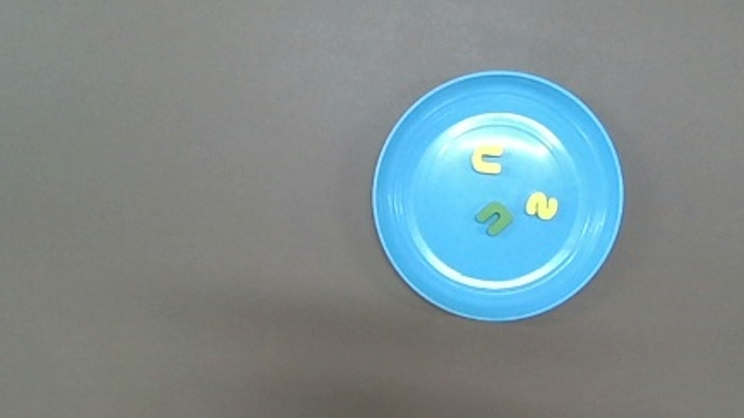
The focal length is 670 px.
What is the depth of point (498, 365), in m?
0.567
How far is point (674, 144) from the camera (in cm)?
54.5
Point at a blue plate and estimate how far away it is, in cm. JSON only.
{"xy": [429, 250], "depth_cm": 54.6}
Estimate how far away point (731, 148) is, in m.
0.545
